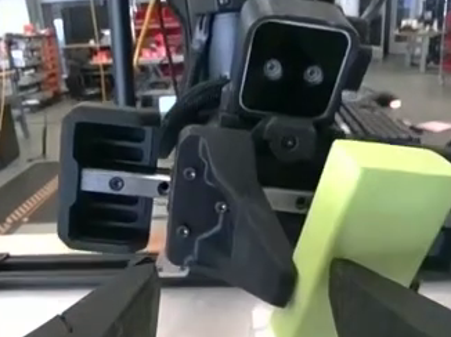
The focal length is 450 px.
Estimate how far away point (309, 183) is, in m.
0.203
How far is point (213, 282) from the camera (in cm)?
59.7
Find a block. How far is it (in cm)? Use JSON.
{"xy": [368, 242], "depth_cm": 10.9}
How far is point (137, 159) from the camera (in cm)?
19.2
